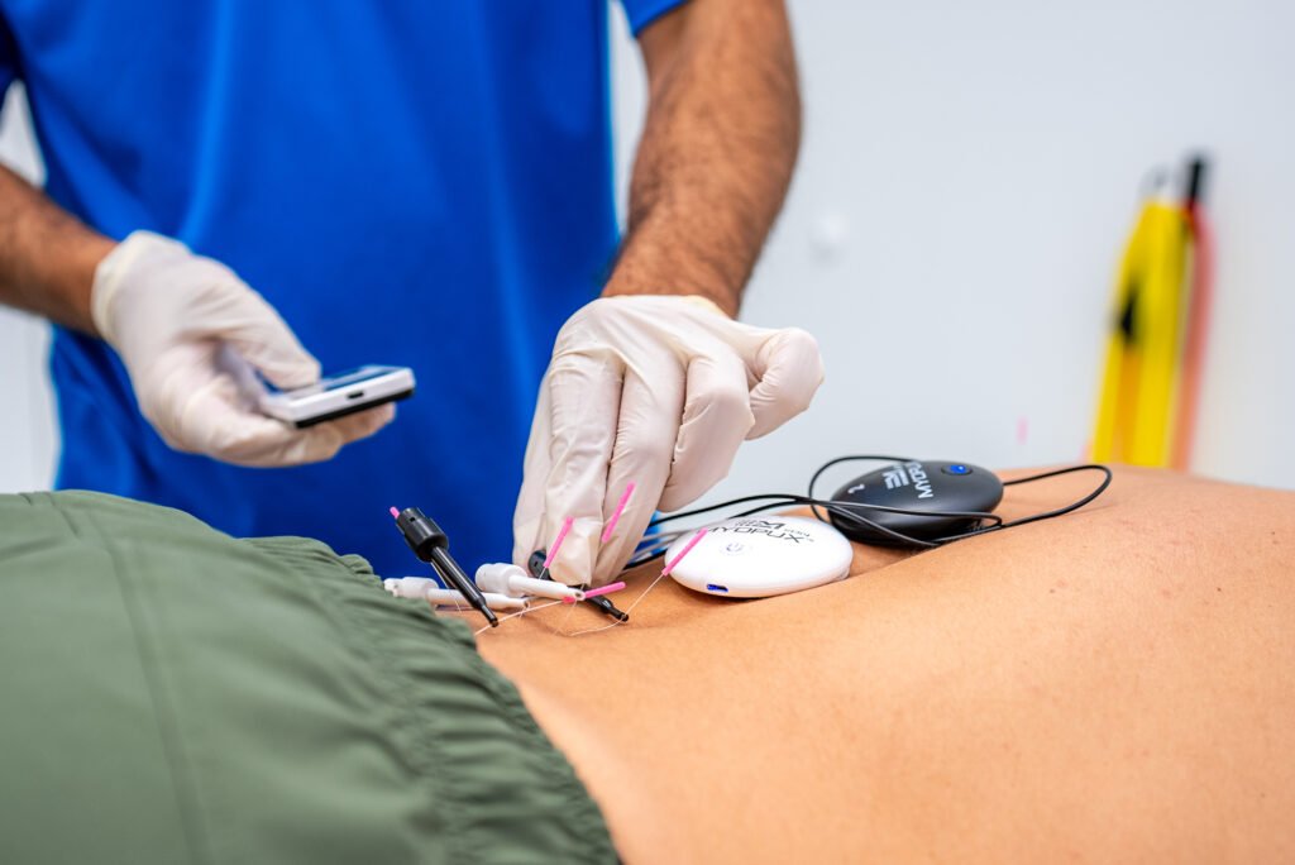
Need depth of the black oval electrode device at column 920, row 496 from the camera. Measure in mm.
Close to 451 mm.
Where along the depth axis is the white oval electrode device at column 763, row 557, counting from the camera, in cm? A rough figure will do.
The depth is 41 cm.
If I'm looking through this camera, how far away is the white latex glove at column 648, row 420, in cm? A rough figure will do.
About 45 cm from the camera.
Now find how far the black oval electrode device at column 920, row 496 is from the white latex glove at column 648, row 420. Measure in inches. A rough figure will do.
4 in
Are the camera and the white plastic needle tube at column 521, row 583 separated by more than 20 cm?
yes
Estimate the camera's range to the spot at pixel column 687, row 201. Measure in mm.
That's 609 mm.
